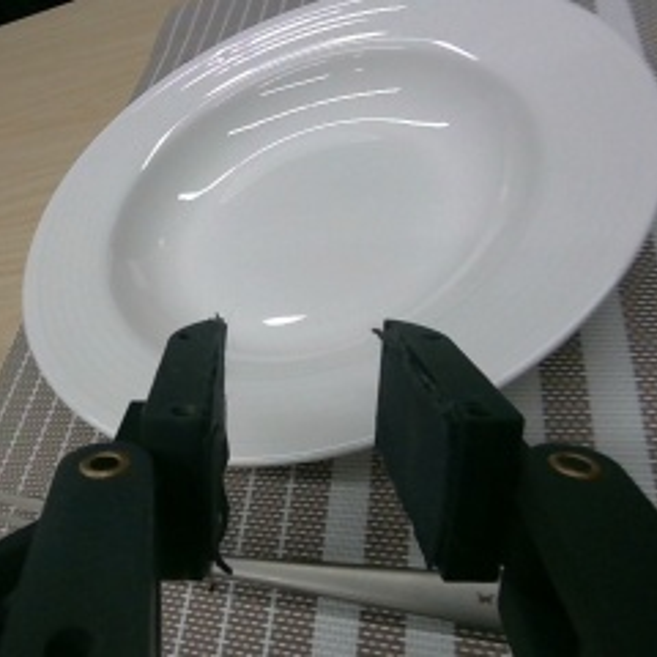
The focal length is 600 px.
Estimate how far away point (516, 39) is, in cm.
20.1
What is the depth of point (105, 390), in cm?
17.9
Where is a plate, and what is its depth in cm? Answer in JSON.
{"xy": [395, 160], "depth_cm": 22.6}
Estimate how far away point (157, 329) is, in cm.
20.8
